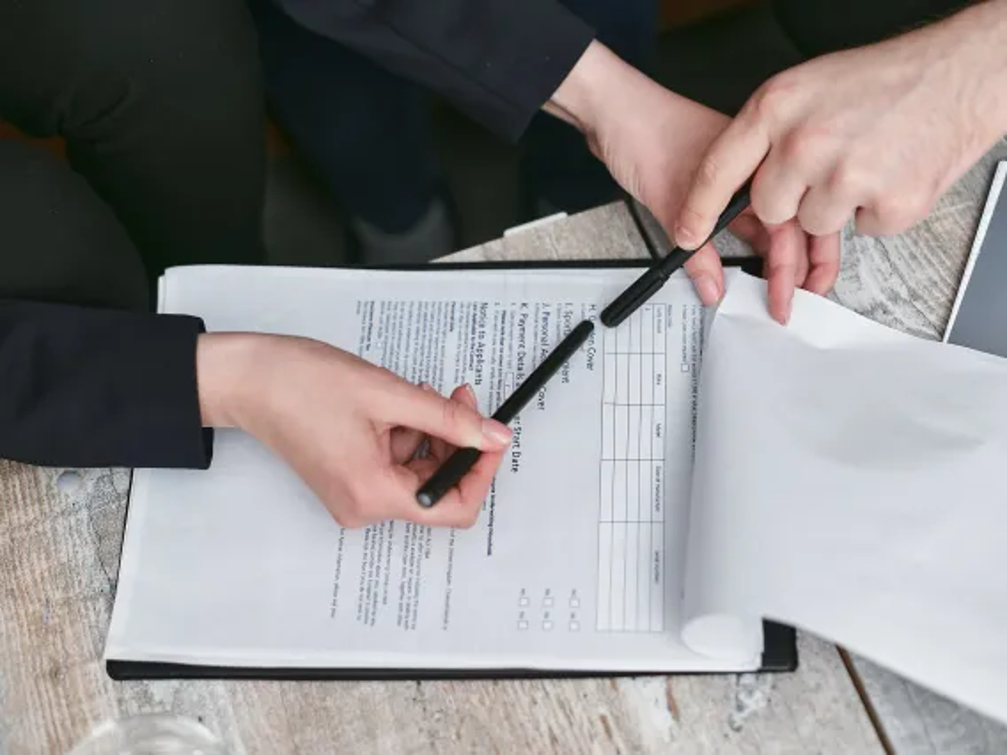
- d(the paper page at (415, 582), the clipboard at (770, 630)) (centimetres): 17
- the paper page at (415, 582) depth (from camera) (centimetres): 77
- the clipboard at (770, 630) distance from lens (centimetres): 74
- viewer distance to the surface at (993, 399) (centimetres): 76
